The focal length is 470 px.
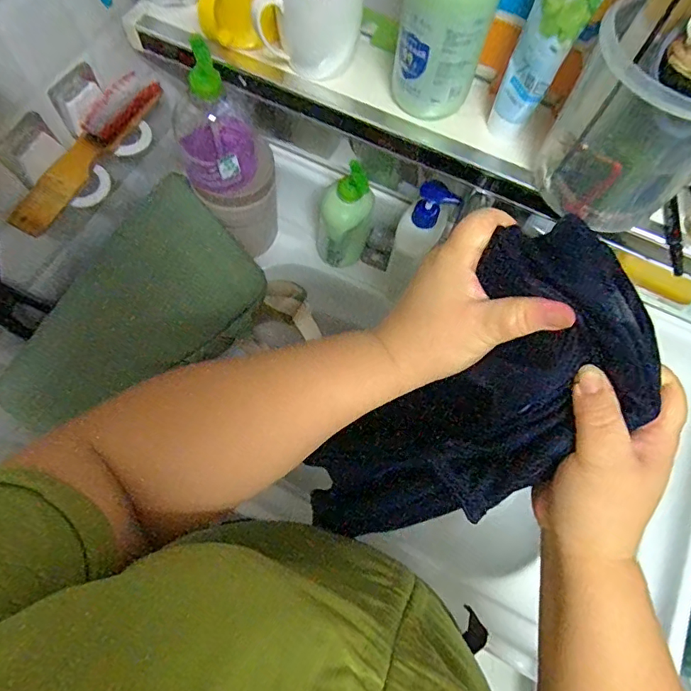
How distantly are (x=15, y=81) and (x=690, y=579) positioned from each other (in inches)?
33.61

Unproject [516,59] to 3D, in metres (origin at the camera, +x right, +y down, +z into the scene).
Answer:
(0.141, -0.235, 0.388)

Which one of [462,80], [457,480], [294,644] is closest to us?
[294,644]

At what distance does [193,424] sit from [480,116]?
0.38 meters

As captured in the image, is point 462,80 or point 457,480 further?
point 462,80

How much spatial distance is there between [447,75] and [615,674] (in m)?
0.43

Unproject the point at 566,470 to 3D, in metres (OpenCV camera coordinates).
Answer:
(0.133, 0.075, 0.284)

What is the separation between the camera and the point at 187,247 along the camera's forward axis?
573mm

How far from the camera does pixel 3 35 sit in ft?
1.30

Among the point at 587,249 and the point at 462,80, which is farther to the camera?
the point at 462,80

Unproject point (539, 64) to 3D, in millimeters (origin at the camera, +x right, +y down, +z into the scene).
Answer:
(152, -219, 367)

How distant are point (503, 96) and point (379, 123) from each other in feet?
0.42

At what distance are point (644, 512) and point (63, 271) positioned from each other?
0.63 m

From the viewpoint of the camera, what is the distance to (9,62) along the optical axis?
41.0 centimetres

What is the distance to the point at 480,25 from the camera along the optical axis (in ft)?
1.19

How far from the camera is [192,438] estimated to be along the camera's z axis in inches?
11.11

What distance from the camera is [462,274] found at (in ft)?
0.96

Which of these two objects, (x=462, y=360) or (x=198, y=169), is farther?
(x=198, y=169)

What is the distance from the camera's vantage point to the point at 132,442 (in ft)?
0.89

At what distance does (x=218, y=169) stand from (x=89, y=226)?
186 millimetres

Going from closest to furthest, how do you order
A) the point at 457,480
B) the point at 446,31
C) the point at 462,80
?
the point at 457,480
the point at 446,31
the point at 462,80

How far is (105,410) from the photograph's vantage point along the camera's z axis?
28.2 centimetres

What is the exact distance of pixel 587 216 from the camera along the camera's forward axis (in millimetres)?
389
